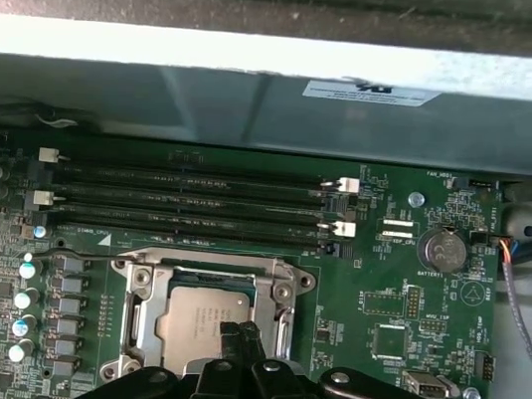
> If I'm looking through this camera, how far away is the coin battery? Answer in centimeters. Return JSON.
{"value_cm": 19.1}
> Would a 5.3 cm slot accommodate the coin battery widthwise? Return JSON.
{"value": true}
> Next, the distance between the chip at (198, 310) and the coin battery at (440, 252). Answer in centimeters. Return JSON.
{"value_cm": 12.1}
